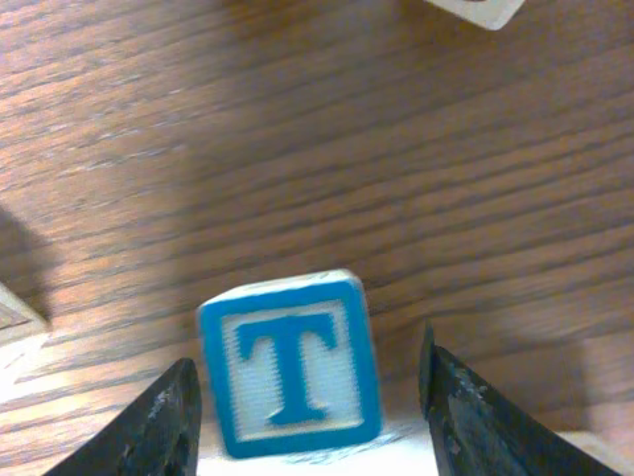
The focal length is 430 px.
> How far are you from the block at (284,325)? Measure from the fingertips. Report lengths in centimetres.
approx. 2.5 cm
